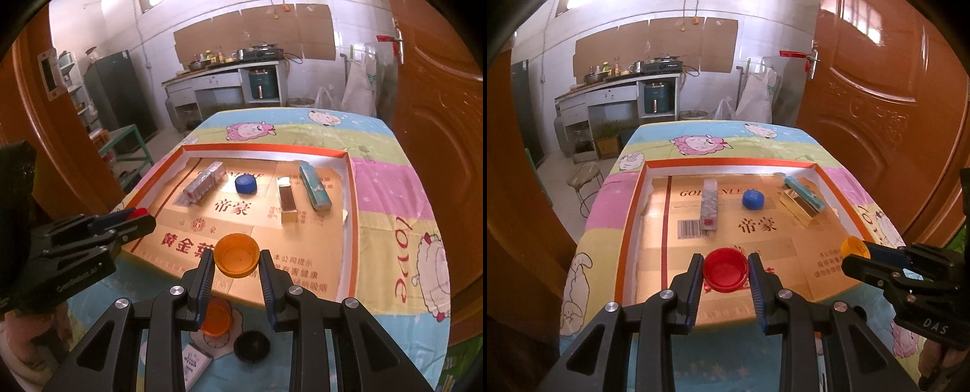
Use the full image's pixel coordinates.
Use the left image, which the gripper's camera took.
Depth comparison of the teal box located at (315, 187) and the black cap located at (251, 345): the farther is the teal box.
The z-distance from the camera to the blue cap located at (245, 184) is 249 mm.
Taking depth into account, the black cap located at (251, 345) and the orange cap located at (236, 255) are 82 mm apart.
The camera sees the orange cap located at (236, 255) at a depth of 122 mm.
The vector from the teal box located at (315, 187) to the blue cap located at (245, 184) has a length of 93 mm.
The real-world width of the blue cap located at (245, 184) is close to 30 mm.
